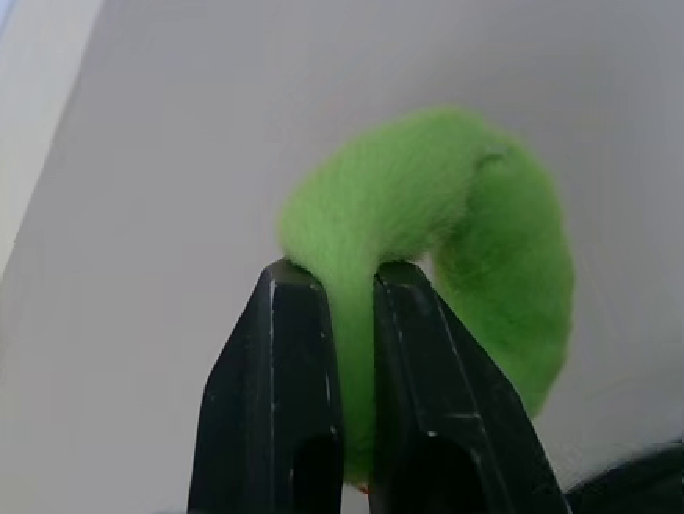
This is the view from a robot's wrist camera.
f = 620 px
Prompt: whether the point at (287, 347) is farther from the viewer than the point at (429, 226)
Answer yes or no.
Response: No.

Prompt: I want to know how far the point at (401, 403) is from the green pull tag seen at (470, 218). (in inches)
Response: Approximately 1.7 in.

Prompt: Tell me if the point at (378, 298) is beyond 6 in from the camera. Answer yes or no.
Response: No.

